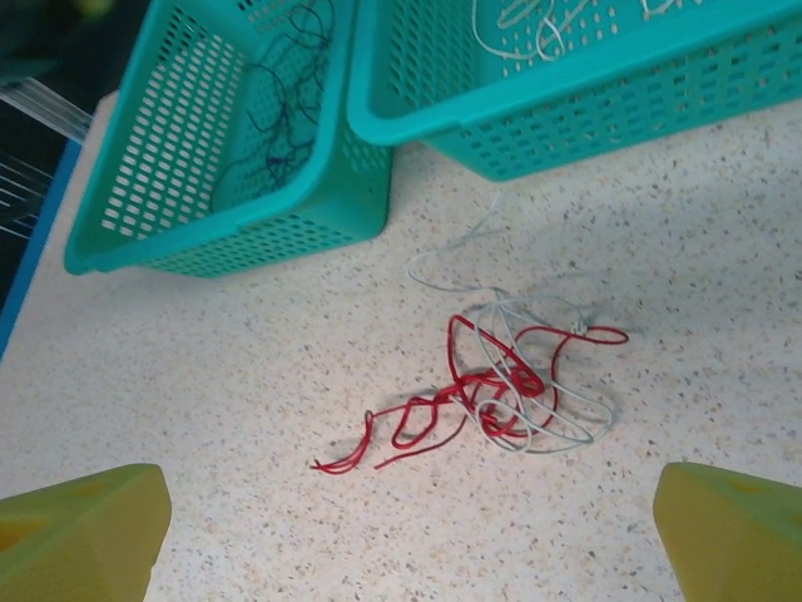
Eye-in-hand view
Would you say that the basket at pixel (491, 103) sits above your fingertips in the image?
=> Yes.
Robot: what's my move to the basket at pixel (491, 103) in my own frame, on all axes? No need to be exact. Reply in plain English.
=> Approximately 3 centimeters to the right, 6 centimeters up and 15 centimeters forward.
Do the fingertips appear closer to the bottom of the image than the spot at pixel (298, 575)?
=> No.
